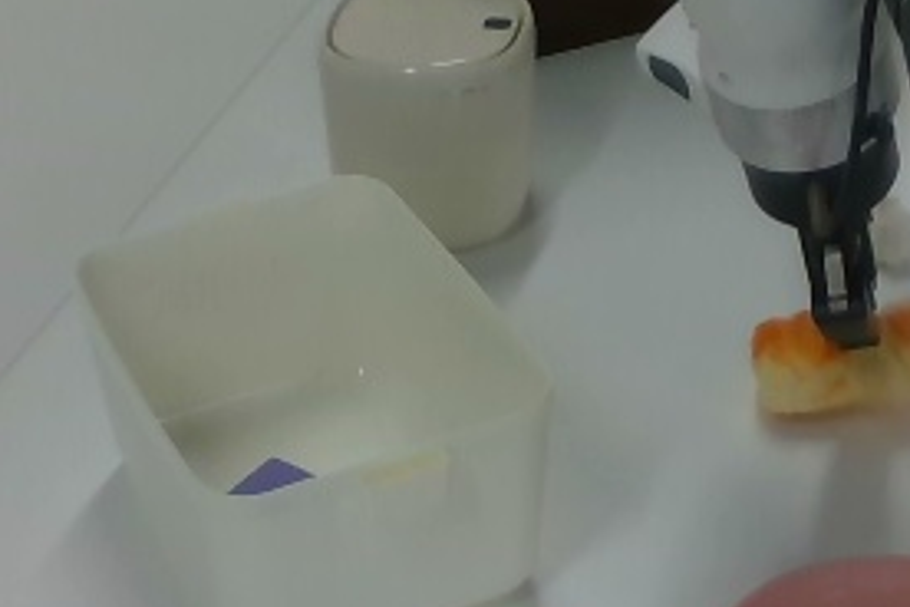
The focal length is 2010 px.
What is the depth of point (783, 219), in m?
0.996
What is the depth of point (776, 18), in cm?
86.2
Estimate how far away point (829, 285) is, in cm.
100.3
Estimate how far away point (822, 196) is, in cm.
97.0
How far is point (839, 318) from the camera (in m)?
1.006
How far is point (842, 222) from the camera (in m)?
0.987
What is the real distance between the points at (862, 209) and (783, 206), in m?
0.038
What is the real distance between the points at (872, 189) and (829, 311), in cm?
6.5
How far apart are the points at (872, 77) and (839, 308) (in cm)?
13.5
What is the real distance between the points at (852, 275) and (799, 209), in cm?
7.8
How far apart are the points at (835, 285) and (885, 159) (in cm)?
6.9
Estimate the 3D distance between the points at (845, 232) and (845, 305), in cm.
3.6
